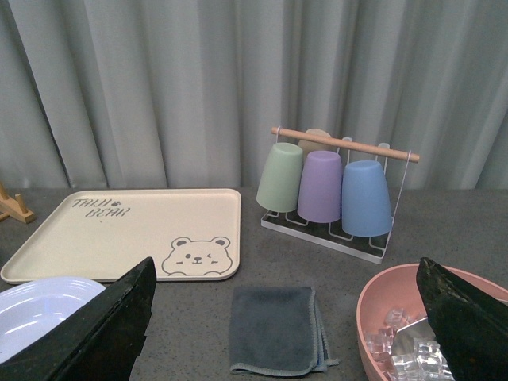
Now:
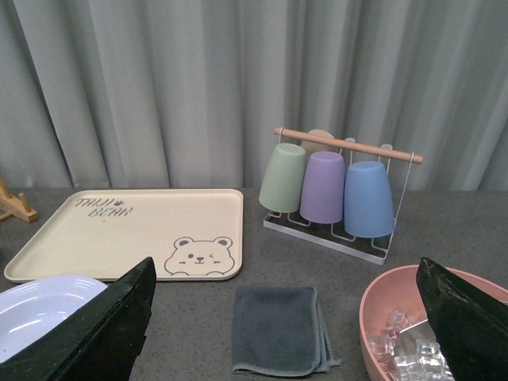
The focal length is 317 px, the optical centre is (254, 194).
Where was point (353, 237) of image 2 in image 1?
[351, 236]
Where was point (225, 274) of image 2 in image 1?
[222, 274]
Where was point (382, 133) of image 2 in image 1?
[379, 132]
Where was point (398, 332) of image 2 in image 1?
[396, 331]
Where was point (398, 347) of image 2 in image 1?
[396, 346]
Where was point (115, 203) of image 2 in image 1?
[112, 203]
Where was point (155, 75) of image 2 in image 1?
[151, 75]
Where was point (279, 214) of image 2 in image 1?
[277, 214]
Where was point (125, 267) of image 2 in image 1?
[123, 268]
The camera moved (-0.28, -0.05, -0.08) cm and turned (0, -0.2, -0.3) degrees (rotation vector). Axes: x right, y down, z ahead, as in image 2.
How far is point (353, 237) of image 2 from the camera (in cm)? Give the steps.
Same point in image 1: (351, 236)
Lens distortion: small
Corrected for the turn = (351, 236) rotated by (0, 0.2, 0.3) degrees = (352, 237)
Shift in x = 352 - 353 = -1 px, too small to triangulate
Estimated depth ≈ 57.1 cm
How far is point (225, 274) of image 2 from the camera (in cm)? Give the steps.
Same point in image 1: (222, 274)
Lens distortion: small
Corrected for the turn = (222, 274) rotated by (0, 0.2, 0.3) degrees = (223, 274)
Shift in x = 223 - 225 = -2 px, too small to triangulate
Estimated depth ≈ 50.8 cm
